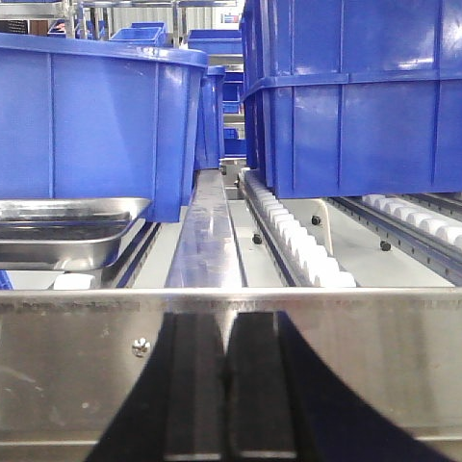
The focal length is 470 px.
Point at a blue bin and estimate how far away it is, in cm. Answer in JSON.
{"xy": [46, 126], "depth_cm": 46.7}
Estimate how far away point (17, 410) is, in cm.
21.6
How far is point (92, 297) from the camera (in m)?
0.215
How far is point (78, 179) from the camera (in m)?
0.480
